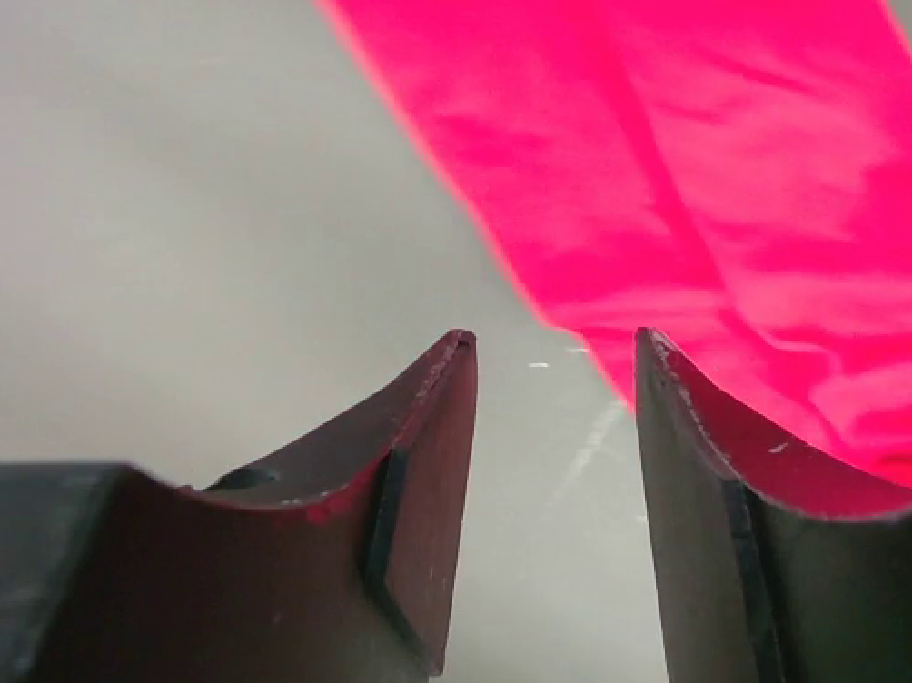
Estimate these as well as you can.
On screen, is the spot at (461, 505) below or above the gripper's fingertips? below
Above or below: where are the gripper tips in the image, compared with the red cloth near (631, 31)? below
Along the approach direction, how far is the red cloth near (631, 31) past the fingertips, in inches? 7.1 inches
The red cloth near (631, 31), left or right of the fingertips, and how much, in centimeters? right: 3.2 centimeters
